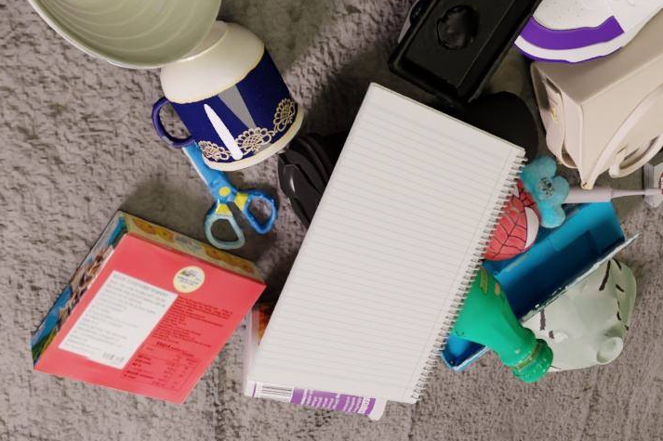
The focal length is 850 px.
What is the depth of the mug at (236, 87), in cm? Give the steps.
Opposite edges: (185, 56), (270, 157)
Real size across the line of sight ≈ 9.9 cm
Size in pixels = √((270 − 185)² + (157 − 56)²) = 132 px
Depth = focal length × real size / size in pixels = 850 × 9.9 / 132 = 63.8 cm
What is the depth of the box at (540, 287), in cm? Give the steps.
Opposite edges: (441, 354), (618, 219)
Real size across the line of sight ≈ 23.6 cm
Size in pixels = √((618 − 441)² + (354 − 219)²) = 223 px
Depth = focal length × real size / size in pixels = 850 × 23.6 / 223 = 90.0 cm
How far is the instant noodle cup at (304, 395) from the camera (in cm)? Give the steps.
Opposite edges: (250, 309), (377, 421)
Real size across the line of sight ≈ 15.6 cm
Size in pixels = √((377 − 250)² + (421 − 309)²) = 169 px
Depth = focal length × real size / size in pixels = 850 × 15.6 / 169 = 78.5 cm
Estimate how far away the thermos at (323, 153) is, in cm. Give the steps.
Opposite edges: (280, 189), (531, 112)
Real size across the line of sight ≈ 23.0 cm
Size in pixels = √((531 − 280)² + (189 − 112)²) = 263 px
Depth = focal length × real size / size in pixels = 850 × 23.0 / 263 = 74.3 cm
